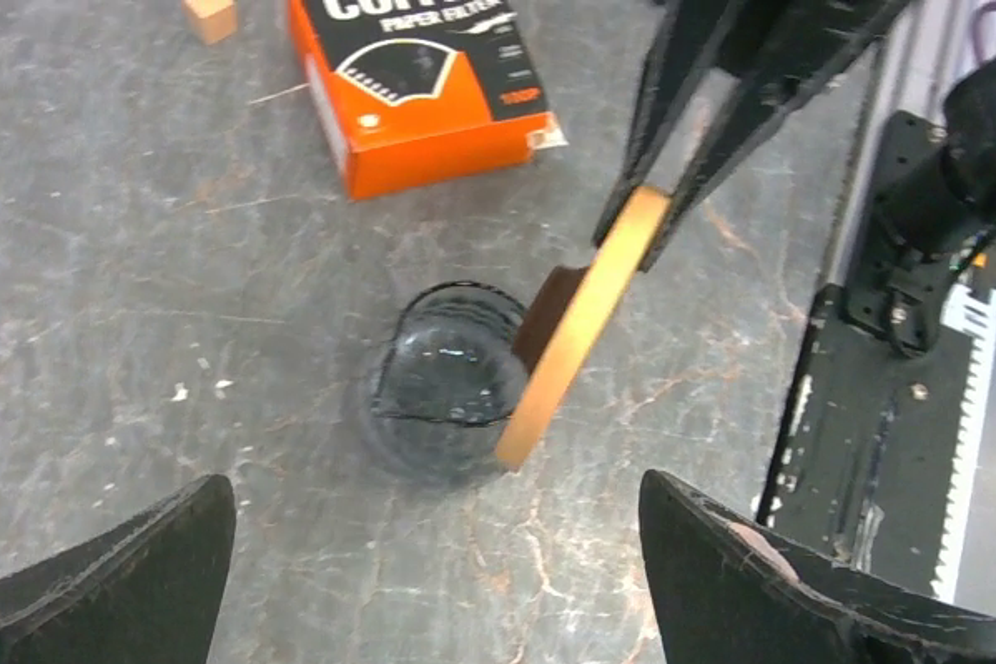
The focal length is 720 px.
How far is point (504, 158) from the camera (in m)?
0.485
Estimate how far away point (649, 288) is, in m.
0.486
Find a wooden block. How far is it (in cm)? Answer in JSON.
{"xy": [212, 32], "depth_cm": 48.8}
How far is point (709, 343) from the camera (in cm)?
48.0
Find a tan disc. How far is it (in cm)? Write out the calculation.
Pixel: (594, 303)
Endpoints: (502, 463), (658, 190)
Span in pixels = √((658 - 502)² + (463 - 190)²) = 314 px
Physical span ≈ 10.6 cm
Depth = focal length × physical span / span in pixels = 720 × 10.6 / 314 = 24.3 cm
